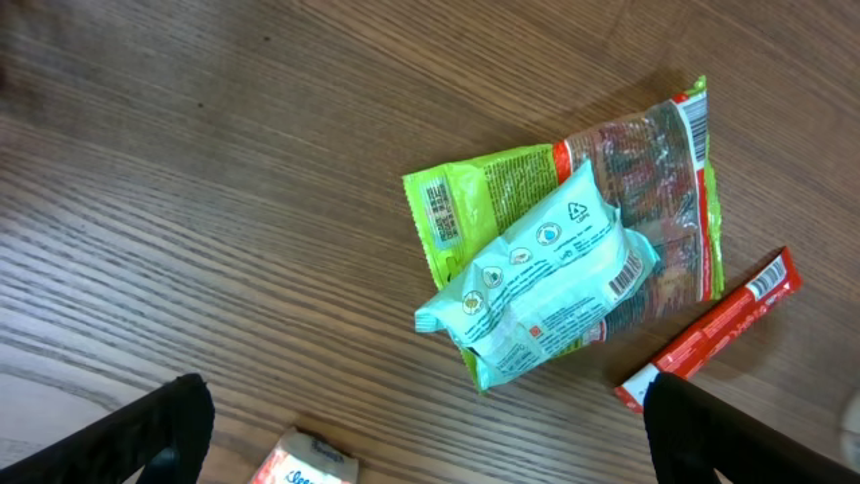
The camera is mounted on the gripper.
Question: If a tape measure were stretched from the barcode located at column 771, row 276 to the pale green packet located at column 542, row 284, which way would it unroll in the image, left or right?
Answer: Left

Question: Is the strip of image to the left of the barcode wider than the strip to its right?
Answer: Yes

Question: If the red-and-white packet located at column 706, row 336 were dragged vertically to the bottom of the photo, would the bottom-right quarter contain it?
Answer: Yes

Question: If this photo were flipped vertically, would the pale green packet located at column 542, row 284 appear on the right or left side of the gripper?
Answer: Right

